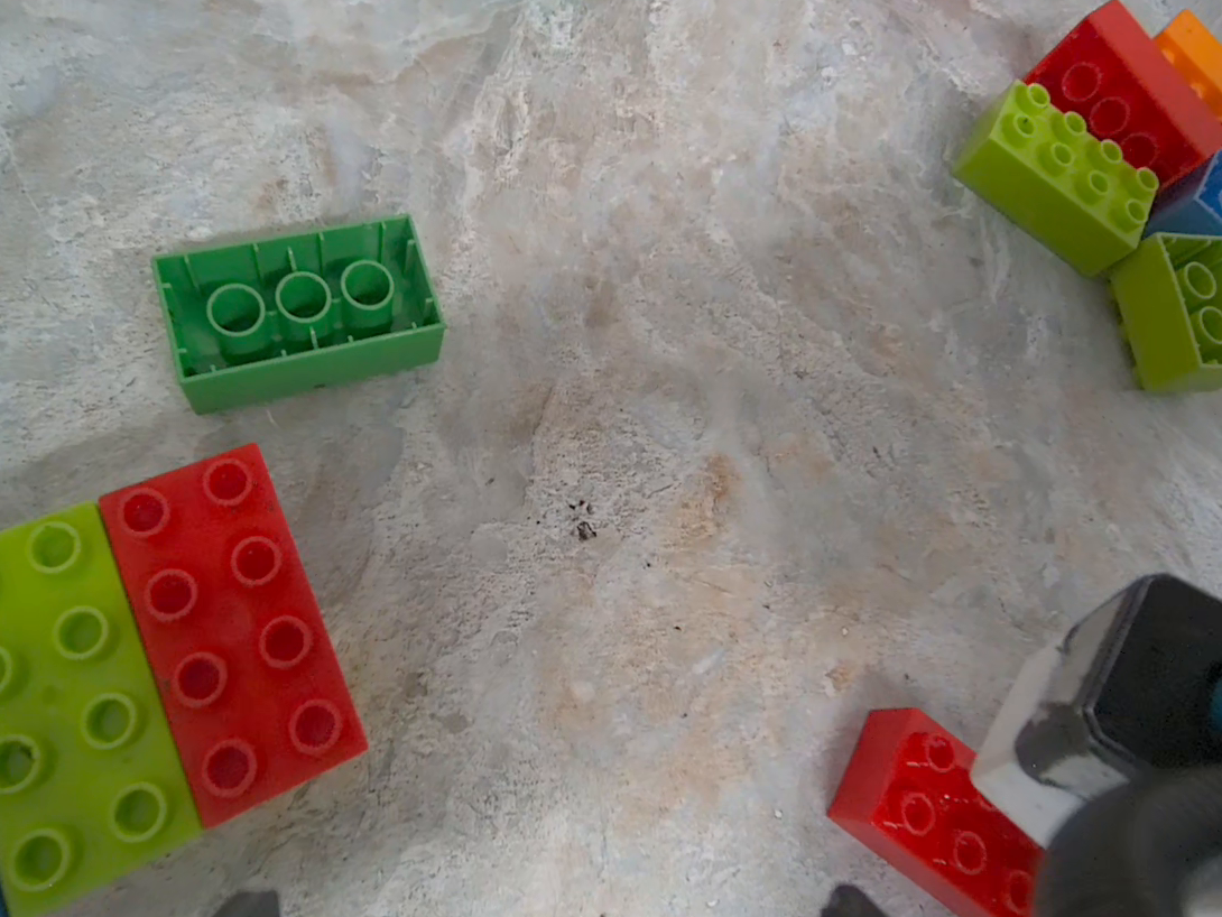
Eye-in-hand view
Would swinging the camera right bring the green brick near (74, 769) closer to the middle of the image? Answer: no
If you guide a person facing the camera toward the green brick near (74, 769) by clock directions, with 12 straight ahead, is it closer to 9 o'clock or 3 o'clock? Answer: 3 o'clock
